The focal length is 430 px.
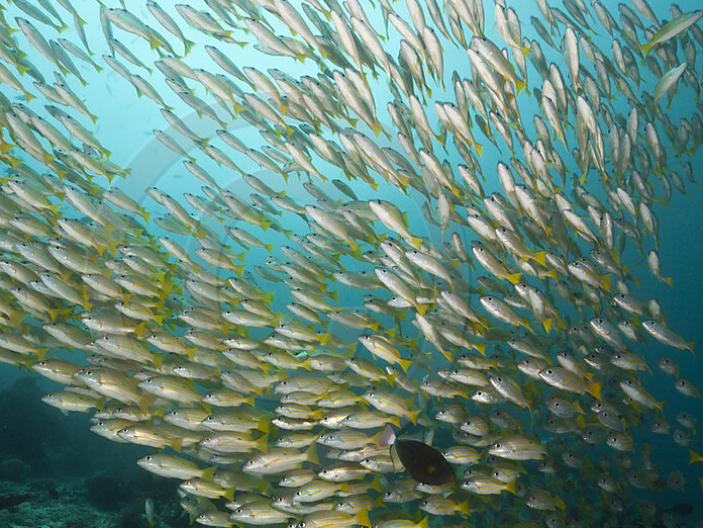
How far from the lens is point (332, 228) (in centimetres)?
548

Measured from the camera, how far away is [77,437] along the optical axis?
1615 cm

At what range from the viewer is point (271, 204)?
21.6ft

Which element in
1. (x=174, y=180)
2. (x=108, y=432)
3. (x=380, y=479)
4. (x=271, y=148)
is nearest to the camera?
(x=108, y=432)

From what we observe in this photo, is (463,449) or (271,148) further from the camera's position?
(271,148)

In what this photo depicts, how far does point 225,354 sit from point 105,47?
130 feet

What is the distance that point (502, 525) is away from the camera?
20.9ft

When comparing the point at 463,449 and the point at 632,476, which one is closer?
the point at 463,449

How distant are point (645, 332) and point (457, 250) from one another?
270 centimetres

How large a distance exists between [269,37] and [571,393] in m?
5.81

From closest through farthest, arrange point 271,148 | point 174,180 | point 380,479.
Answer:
1. point 380,479
2. point 271,148
3. point 174,180

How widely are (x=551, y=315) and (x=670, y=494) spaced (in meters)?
37.8

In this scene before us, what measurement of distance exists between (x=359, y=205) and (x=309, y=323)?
163 cm

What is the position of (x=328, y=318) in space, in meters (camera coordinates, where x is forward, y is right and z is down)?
(6.09, -0.38, 0.76)

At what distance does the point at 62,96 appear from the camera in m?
5.14

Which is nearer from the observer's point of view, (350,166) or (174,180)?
(350,166)

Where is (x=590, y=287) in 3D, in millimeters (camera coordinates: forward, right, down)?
(5940, 2856, 294)

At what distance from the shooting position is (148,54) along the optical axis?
27.0m

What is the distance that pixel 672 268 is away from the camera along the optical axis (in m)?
52.8

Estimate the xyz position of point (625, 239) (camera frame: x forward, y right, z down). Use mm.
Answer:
(7304, 3986, -371)

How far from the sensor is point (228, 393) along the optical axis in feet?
15.5

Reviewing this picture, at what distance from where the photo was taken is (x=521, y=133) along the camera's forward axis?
5517 millimetres

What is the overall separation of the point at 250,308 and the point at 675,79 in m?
5.77
